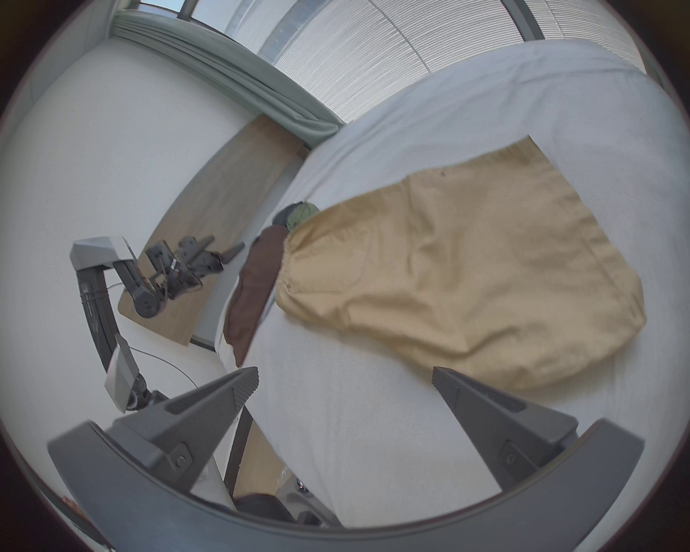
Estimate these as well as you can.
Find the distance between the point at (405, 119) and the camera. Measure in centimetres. 43.8 cm.
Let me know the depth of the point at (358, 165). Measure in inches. 18.9 in.
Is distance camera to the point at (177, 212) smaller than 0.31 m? No.
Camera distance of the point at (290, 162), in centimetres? 112.4 cm.
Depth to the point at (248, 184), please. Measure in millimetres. 944 mm.
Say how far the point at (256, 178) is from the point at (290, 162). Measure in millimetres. 290 mm.
